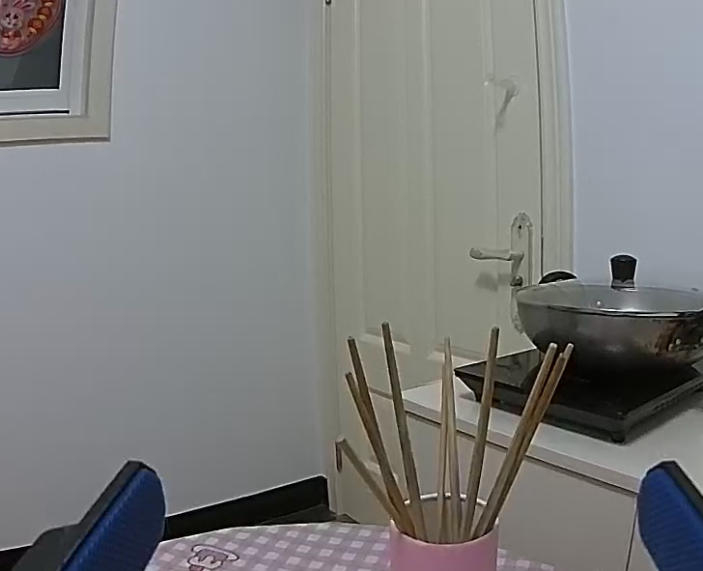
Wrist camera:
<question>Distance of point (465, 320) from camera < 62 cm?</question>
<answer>no</answer>
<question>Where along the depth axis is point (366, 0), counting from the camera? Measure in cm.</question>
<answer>165.4 cm</answer>
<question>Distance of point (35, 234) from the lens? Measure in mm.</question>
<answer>1501 mm</answer>
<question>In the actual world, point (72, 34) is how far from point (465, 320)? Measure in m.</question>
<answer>1.419 m</answer>
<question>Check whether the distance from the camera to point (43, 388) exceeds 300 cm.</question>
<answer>no</answer>
